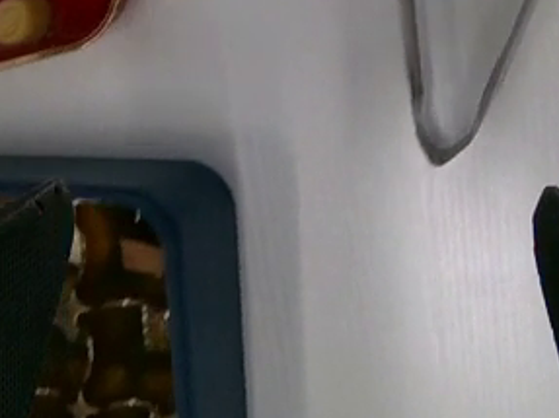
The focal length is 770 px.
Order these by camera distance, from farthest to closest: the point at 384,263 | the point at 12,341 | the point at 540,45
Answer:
the point at 384,263 > the point at 540,45 > the point at 12,341

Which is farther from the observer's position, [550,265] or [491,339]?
[491,339]

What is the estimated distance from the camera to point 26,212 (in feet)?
0.427

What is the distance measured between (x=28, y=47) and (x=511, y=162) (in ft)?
0.699

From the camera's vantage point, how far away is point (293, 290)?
1.087 feet

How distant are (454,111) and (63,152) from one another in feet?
0.585

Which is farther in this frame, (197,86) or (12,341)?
(197,86)

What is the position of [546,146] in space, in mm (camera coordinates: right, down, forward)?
(100, -23, 281)

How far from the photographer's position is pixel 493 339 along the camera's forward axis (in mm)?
308

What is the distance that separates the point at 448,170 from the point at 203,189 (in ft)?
0.322

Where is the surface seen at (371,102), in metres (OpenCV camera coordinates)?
(0.036, -0.043, 0.299)

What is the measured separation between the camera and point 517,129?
0.283m

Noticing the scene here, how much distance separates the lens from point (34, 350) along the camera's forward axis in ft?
0.447

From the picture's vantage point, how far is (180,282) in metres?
0.285

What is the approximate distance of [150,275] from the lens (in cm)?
31.3

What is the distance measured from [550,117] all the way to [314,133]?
0.303 feet

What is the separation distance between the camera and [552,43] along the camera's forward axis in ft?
0.888

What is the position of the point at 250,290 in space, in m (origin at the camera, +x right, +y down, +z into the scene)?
(-0.012, 0.034, 0.338)

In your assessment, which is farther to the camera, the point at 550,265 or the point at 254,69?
the point at 254,69

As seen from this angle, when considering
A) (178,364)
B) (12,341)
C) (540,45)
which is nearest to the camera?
(12,341)

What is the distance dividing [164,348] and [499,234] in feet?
0.520

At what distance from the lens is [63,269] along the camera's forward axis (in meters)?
0.150

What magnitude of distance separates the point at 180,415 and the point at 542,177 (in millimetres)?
163
